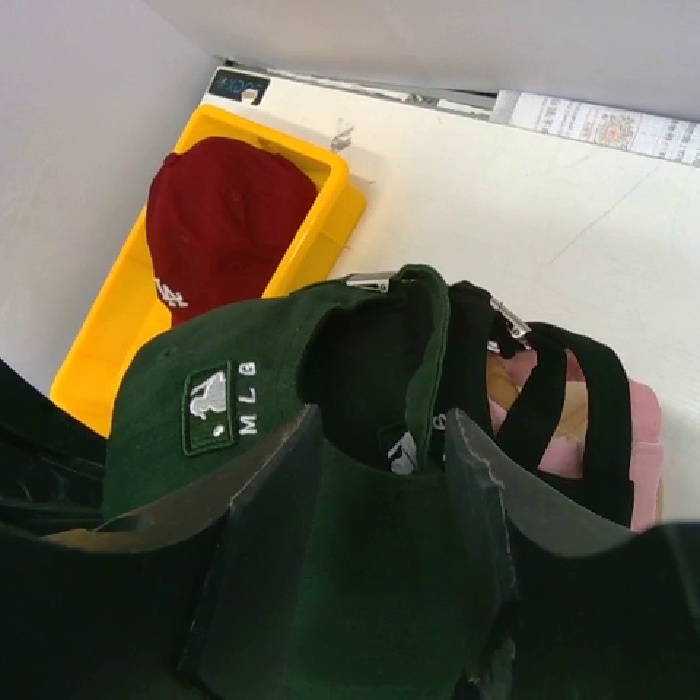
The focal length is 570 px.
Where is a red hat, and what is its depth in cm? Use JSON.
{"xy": [228, 204], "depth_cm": 51.8}
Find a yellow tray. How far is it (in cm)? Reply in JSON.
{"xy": [129, 317], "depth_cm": 64.7}
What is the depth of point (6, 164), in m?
0.631
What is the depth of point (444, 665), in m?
0.160
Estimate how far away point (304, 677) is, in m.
0.160
